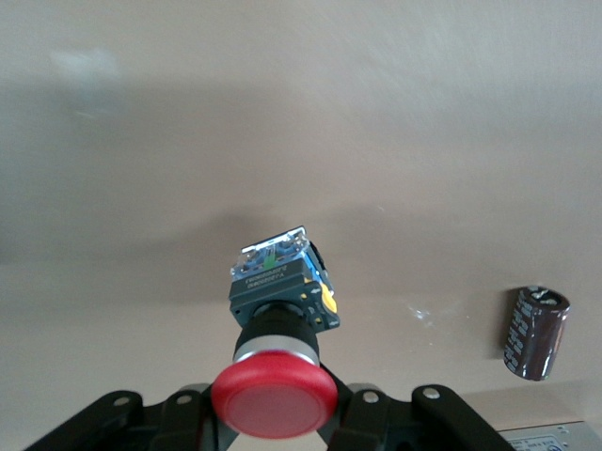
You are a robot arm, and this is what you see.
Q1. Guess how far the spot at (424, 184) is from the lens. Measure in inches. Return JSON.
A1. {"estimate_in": 8.7}

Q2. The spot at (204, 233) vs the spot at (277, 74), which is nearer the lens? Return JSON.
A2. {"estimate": "spot at (277, 74)"}

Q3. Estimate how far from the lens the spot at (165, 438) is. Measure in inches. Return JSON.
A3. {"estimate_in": 3.5}

